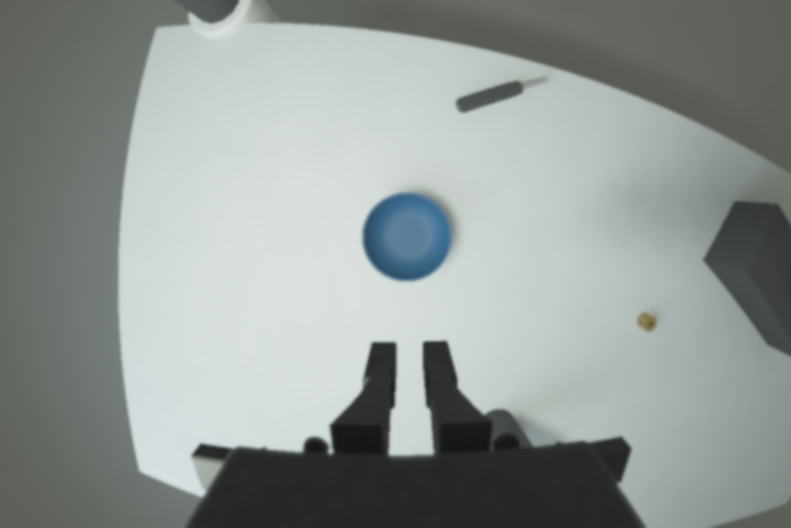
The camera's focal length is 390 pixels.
the screwdriver forward distance from tips along the tool axis:
28.3 cm
end effector tip to the bowl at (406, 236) distance:
29.8 cm
Hand cam up/down from the gripper's centerline for the screwdriver:
up
Fingers up or down in cam image for the point at (312, 181):
up
forward distance from the jaw tips along the tool axis to the gear:
27.5 cm
